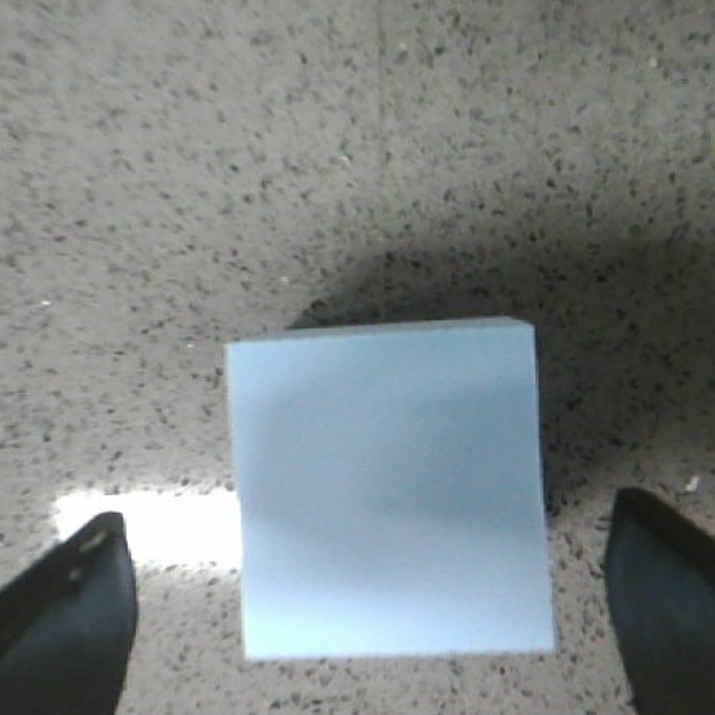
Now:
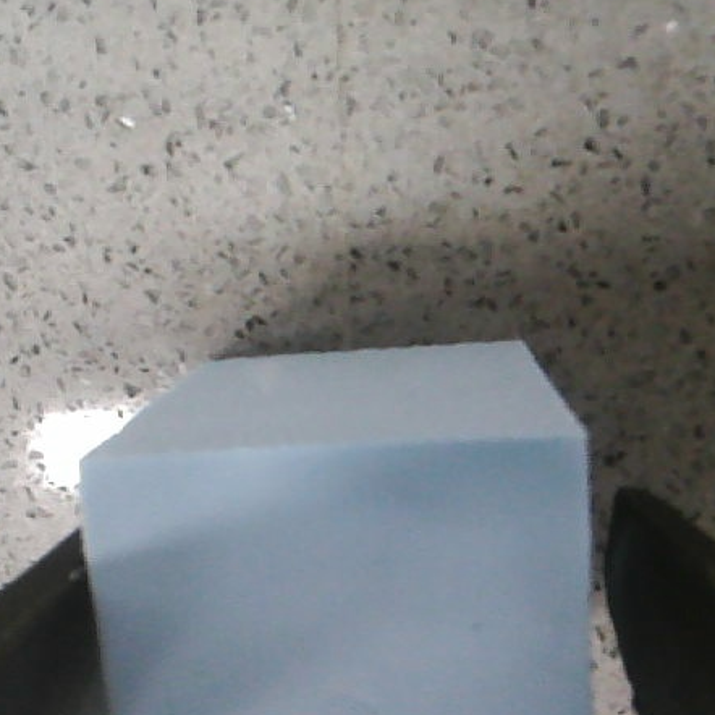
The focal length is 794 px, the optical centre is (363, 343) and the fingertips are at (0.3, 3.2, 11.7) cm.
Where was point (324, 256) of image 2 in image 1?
[367, 257]
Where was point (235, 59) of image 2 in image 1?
[311, 126]
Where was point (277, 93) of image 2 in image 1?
[338, 148]
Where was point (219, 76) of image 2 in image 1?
[299, 138]
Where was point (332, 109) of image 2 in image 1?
[375, 159]
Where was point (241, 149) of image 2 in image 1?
[313, 185]
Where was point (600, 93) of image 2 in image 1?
[556, 148]
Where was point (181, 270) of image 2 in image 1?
[267, 268]
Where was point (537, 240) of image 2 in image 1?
[516, 247]
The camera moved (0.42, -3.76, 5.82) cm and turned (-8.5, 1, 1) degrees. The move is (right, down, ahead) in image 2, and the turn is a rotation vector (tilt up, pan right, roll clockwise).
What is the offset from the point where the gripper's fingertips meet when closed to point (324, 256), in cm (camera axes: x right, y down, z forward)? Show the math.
In image 1: (367, 257)
Lens distortion: small
Corrected for the turn = (367, 257) rotated by (8.5, -1, -1) degrees = (350, 135)
Parallax in y = 135 − 256 = -121 px
Pixels from centre = 135 − 343 = -208 px
Depth = (focal length × move down − pixels from centre × move ahead) ÷ parallax = (794 × (-3.76) − (-208) × 5.82) ÷ (-121) = (-2985.44 − (-1210.56)) ÷ (-121) = -1774.88 ÷ (-121) = 14.7 cm
Right of the camera = (x − centre x) × depth ÷ focal length = (324 − 363) × 14.7 ÷ 794 = -0.7 cm
Down from the camera = (y − centre y) × depth ÷ focal length = (256 − 343) × 14.7 ÷ 794 = -1.6 cm
From the fingertips = (right, down, depth) − fingertips = (-0.7, -1.6, 14.7) − (0.3, 3.2, 11.7) = (-1.0, -4.8, 3.0) cm
Would closing now pinch that exact spot? no
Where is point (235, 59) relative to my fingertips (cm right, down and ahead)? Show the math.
In image 1: (311, 126)
Lens distortion: small
Corrected for the turn = (311, 126) rotated by (8.5, -1, -1) degrees = (289, -6)
Parallax in y = -6 − 59 = -65 px
Pixels from centre = -6 − 343 = -349 px
Depth = (focal length × move down − pixels from centre × move ahead) ÷ parallax = (794 × (-3.76) − (-349) × 5.82) ÷ (-65) = (-2985.44 − (-2031.18)) ÷ (-65) = -954.26 ÷ (-65) = 14.7 cm
Right of the camera = (x − centre x) × depth ÷ focal length = (235 − 363) × 14.7 ÷ 794 = -2.4 cm
Down from the camera = (y − centre y) × depth ÷ focal length = (59 − 343) × 14.7 ÷ 794 = -5.3 cm
From the fingertips = (right, down, depth) − fingertips = (-2.4, -5.3, 14.7) − (0.3, 3.2, 11.7) = (-2.7, -8.5, 3.0) cm
Would closing now pinch that exact spot? no
